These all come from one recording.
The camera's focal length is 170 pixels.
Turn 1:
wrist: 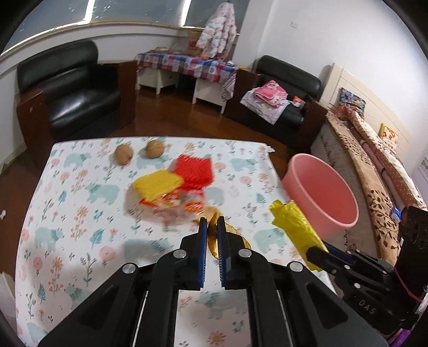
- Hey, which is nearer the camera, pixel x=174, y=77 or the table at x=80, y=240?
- the table at x=80, y=240
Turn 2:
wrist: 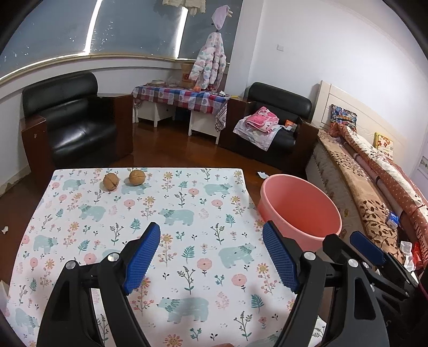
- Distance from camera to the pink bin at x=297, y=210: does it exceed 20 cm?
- yes
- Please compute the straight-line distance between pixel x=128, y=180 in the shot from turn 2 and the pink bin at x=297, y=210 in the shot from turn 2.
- 46.8 cm
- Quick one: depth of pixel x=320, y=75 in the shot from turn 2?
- 143.1 cm
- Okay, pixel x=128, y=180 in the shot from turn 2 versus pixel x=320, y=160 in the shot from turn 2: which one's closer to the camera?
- pixel x=128, y=180 in the shot from turn 2
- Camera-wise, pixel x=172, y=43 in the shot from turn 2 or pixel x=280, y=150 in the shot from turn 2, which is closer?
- pixel x=280, y=150 in the shot from turn 2
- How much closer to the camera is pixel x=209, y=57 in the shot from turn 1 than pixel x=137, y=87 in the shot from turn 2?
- 33.4 cm
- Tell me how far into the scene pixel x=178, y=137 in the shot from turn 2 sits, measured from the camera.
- 182.8 cm
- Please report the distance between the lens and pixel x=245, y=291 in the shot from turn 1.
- 17.2 cm
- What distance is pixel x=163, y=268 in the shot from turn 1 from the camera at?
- 6.7 cm
